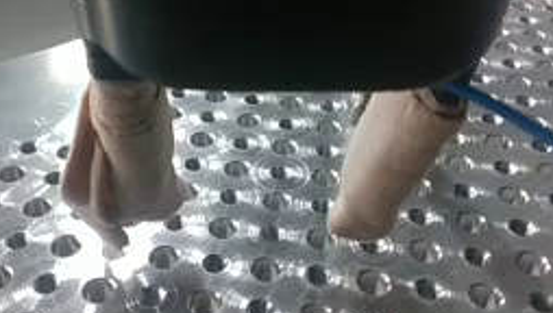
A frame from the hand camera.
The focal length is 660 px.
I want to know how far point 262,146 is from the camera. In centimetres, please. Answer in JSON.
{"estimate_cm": 22.5}
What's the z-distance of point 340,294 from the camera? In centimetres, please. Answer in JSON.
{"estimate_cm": 17.4}
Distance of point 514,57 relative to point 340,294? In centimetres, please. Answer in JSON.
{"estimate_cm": 15.4}
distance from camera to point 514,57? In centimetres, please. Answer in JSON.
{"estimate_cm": 28.1}
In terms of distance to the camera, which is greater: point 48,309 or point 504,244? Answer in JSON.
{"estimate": "point 504,244"}
